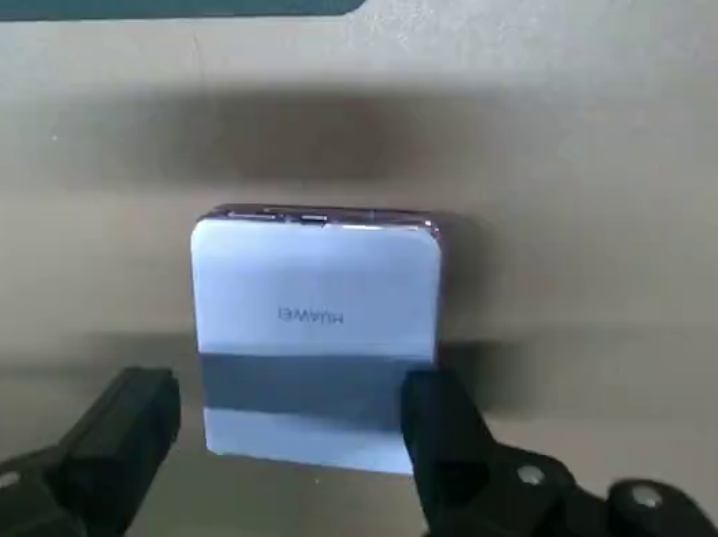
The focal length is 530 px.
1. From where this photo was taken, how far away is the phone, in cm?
14.6 cm
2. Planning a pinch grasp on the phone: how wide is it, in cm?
6.8 cm
